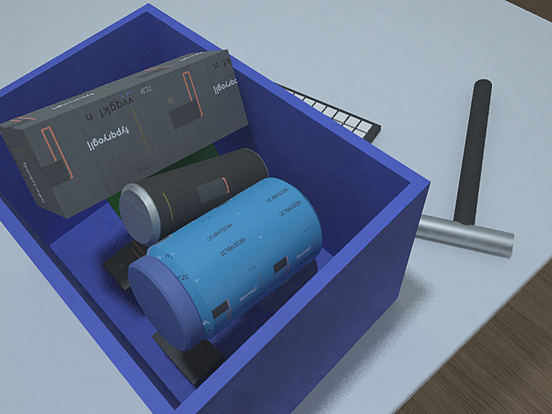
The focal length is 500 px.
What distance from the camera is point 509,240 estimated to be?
57.3 cm

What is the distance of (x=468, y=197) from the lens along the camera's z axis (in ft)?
2.01

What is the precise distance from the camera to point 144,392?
317mm

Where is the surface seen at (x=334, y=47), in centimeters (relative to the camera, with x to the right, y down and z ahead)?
(9.8, -26.7, 83.2)

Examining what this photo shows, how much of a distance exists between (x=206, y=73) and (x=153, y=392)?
288mm

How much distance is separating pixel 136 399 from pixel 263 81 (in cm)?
35.7

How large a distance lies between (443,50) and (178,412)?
707 millimetres

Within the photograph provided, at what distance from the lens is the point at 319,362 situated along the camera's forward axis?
47.1 centimetres

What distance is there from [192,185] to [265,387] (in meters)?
0.17

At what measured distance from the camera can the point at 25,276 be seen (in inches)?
24.76

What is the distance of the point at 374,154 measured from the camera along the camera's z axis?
0.41 metres

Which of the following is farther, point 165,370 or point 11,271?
point 11,271

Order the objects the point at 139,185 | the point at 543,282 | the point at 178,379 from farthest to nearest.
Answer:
the point at 543,282 > the point at 178,379 > the point at 139,185

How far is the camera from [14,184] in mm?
559

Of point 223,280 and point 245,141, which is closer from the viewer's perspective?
point 223,280

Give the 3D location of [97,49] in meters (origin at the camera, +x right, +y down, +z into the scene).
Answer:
(-0.192, -0.170, 0.538)

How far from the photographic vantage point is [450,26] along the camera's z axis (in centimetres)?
83.8
